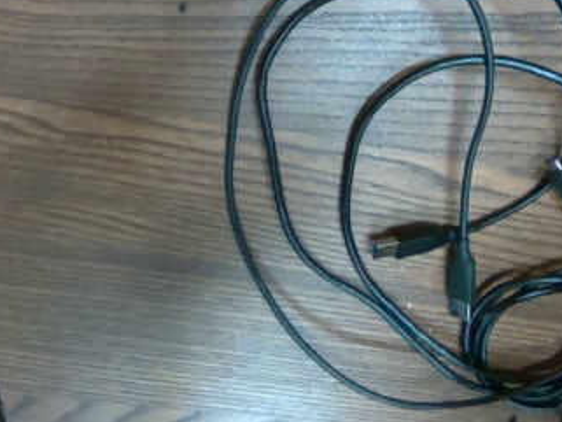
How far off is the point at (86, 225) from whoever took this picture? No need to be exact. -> roughly 12 in
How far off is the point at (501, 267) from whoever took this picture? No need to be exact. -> roughly 12 in
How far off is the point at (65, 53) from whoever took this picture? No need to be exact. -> roughly 11 in
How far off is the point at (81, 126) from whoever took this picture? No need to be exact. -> roughly 11 in
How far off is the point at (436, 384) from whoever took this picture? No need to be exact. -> roughly 13 in
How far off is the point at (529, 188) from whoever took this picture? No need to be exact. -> roughly 12 in
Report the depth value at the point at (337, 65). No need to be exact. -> roughly 11 in
